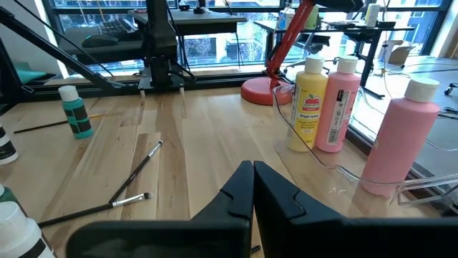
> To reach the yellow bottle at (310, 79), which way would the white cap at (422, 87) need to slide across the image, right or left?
left
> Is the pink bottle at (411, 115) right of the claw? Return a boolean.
true
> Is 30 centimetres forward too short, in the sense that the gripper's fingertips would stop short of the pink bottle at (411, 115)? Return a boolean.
false
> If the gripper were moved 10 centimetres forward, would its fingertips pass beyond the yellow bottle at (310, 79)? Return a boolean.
false
